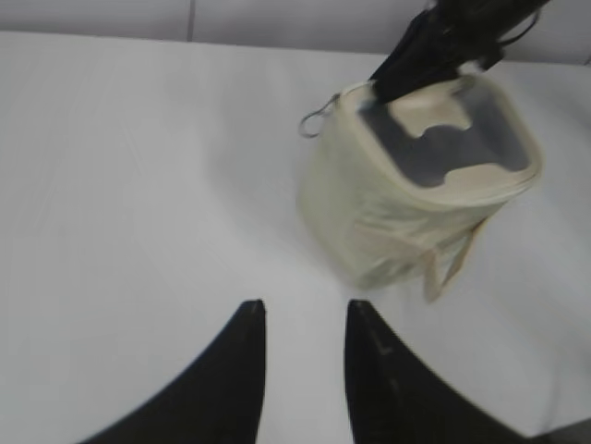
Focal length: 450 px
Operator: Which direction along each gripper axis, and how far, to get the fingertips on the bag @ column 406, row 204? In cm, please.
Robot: right 7.1, down 3.4, forward 19.2
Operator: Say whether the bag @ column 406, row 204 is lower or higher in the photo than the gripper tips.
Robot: higher
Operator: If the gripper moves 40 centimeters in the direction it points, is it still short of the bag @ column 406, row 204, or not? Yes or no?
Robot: no
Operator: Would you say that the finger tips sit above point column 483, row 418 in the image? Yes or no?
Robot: yes
